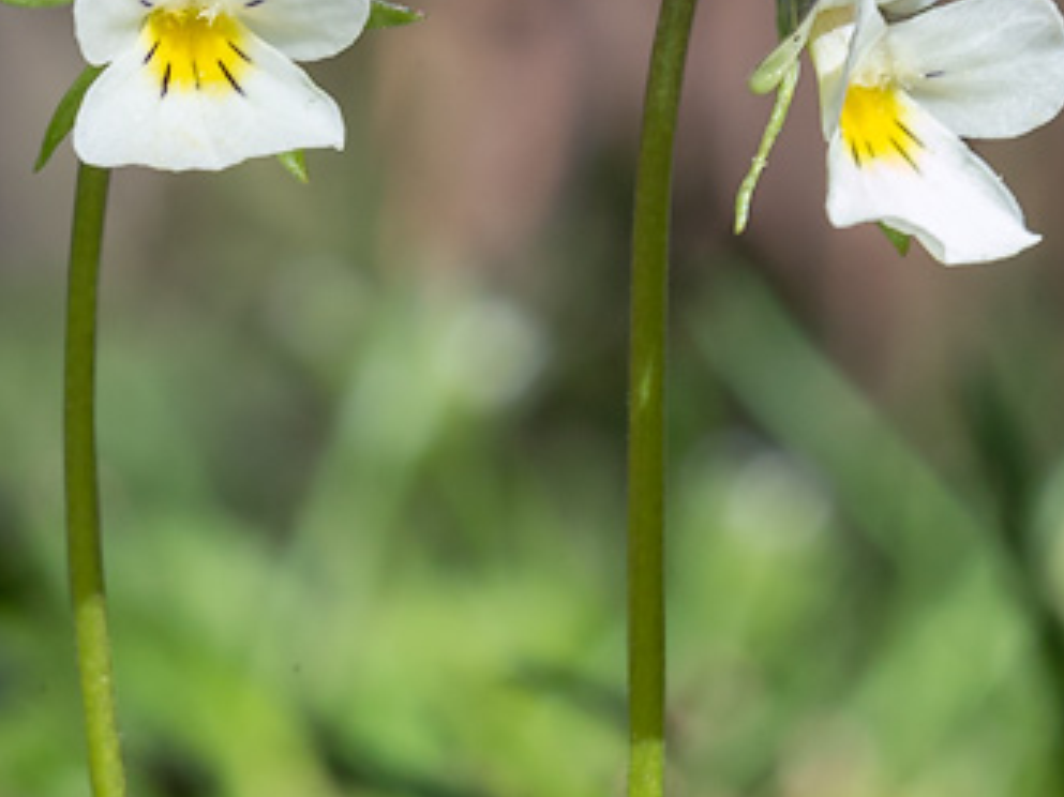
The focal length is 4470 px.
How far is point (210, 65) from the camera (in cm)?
21.2
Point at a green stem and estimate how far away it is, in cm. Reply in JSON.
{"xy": [650, 772], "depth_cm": 21.6}
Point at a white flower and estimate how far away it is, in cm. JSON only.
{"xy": [917, 46], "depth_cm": 21.1}
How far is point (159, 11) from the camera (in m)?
0.211
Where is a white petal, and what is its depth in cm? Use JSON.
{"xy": [204, 117], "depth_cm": 20.7}
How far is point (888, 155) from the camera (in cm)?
21.2
